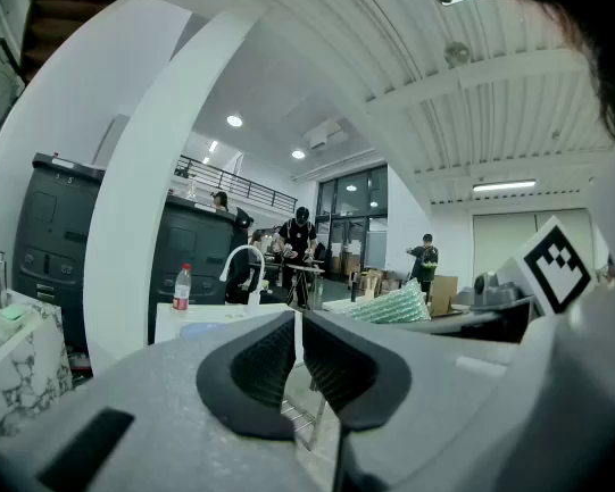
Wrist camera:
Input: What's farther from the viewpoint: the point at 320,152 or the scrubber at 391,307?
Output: the point at 320,152
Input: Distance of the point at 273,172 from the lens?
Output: 7.18 meters
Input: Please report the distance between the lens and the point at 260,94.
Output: 3.50 meters
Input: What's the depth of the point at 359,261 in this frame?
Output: 5.81 meters
